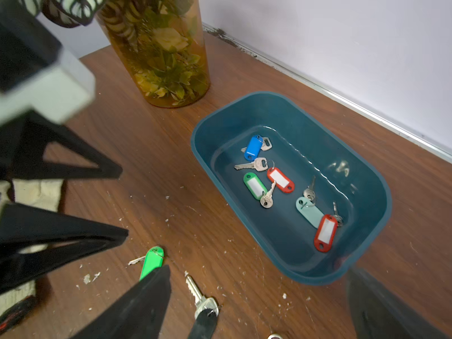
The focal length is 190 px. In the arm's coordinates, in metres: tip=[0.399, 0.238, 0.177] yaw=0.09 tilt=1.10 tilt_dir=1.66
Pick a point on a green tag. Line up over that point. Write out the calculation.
Green tag: at (155, 253)
Going straight down, the gripper lands at: (246, 302)
Offset right in the picture: about -0.120 m
Offset up in the picture: about 0.047 m
Picture right, in the arm's axes = (cos(yaw), sin(yaw)) = (cos(0.09), sin(0.09)) = (0.996, 0.090)
Picture up, in the arm's axes = (-sin(yaw), cos(yaw)) = (-0.090, 0.996)
Move = offset right * picture right + offset up * picture up = -0.120 * (0.996, 0.090) + 0.047 * (-0.090, 0.996) = (-0.124, 0.036) m
Goal = tip + move = (0.399, 0.238) + (-0.124, 0.036) = (0.275, 0.274) m
Distance to move = sqrt((-0.124)^2 + 0.036^2) = 0.129 m
Lined up already (within 0.02 m)? 0.129 >= 0.02, so no
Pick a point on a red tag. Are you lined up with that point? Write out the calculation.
Red tag: at (325, 234)
Going straight down, the gripper lands at: (246, 302)
Offset right in the picture: about 0.105 m
Offset up in the picture: about 0.073 m
Picture right, in the arm's axes = (cos(yaw), sin(yaw)) = (cos(0.09), sin(0.09)) = (0.996, 0.090)
Picture up, in the arm's axes = (-sin(yaw), cos(yaw)) = (-0.090, 0.996)
Move = offset right * picture right + offset up * picture up = 0.105 * (0.996, 0.090) + 0.073 * (-0.090, 0.996) = (0.098, 0.082) m
Goal = tip + move = (0.399, 0.238) + (0.098, 0.082) = (0.497, 0.320) m
Distance to move = sqrt(0.098^2 + 0.082^2) = 0.128 m
Lined up (within 0.02 m)? 0.128 >= 0.02, so no
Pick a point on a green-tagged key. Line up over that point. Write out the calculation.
Green-tagged key: at (257, 188)
Going straight down, the gripper lands at: (246, 302)
Offset right in the picture: about 0.014 m
Offset up in the picture: about 0.137 m
Picture right, in the arm's axes = (cos(yaw), sin(yaw)) = (cos(0.09), sin(0.09)) = (0.996, 0.090)
Picture up, in the arm's axes = (-sin(yaw), cos(yaw)) = (-0.090, 0.996)
Move = offset right * picture right + offset up * picture up = 0.014 * (0.996, 0.090) + 0.137 * (-0.090, 0.996) = (0.002, 0.138) m
Goal = tip + move = (0.399, 0.238) + (0.002, 0.138) = (0.401, 0.376) m
Distance to move = sqrt(0.002^2 + 0.138^2) = 0.138 m
Lined up already (within 0.02 m)? 0.138 >= 0.02, so no
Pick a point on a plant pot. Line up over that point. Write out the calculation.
Plant pot: at (154, 32)
Going straight down, the gripper lands at: (246, 302)
Offset right in the picture: about -0.149 m
Offset up in the picture: about 0.312 m
Picture right, in the arm's axes = (cos(yaw), sin(yaw)) = (cos(0.09), sin(0.09)) = (0.996, 0.090)
Picture up, in the arm's axes = (-sin(yaw), cos(yaw)) = (-0.090, 0.996)
Move = offset right * picture right + offset up * picture up = -0.149 * (0.996, 0.090) + 0.312 * (-0.090, 0.996) = (-0.176, 0.297) m
Goal = tip + move = (0.399, 0.238) + (-0.176, 0.297) = (0.223, 0.535) m
Distance to move = sqrt((-0.176)^2 + 0.297^2) = 0.345 m
Lined up already (within 0.02 m)? 0.345 >= 0.02, so no
